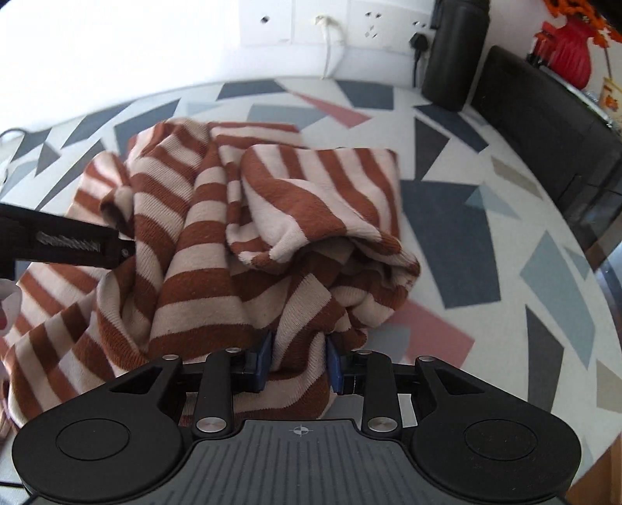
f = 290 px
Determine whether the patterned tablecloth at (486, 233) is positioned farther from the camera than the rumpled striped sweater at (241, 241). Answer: yes
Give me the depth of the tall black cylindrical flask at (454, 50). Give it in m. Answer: 0.297
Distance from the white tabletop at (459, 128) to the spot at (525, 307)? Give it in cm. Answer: 29.0
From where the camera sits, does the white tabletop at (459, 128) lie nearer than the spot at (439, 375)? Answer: no
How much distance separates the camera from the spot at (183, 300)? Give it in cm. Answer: 12.2
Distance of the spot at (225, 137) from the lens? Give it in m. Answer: 0.180
